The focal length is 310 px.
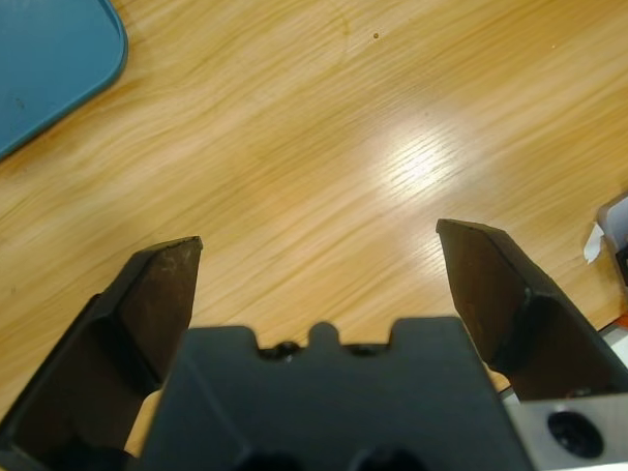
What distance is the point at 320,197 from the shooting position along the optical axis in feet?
0.818

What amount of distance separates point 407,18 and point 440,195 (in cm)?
13.6

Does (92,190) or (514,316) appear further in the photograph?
(92,190)

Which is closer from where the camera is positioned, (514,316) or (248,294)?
(514,316)

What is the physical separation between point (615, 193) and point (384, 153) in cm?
21.2

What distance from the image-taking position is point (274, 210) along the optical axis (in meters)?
0.248

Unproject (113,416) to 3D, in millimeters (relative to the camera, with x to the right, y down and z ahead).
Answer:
(-48, 44, 71)

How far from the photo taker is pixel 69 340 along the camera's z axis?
0.063 meters

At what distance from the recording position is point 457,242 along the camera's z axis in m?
0.105

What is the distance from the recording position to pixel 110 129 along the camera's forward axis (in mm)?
233

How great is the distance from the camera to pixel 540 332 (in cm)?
7.2

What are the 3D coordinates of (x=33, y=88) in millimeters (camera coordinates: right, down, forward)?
(-203, -106, 224)

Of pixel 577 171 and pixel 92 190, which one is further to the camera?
pixel 577 171

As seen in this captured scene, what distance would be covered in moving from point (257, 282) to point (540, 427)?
8.87 inches

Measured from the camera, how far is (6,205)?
23.3cm

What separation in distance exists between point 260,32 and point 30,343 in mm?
307

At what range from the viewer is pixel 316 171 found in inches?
9.72
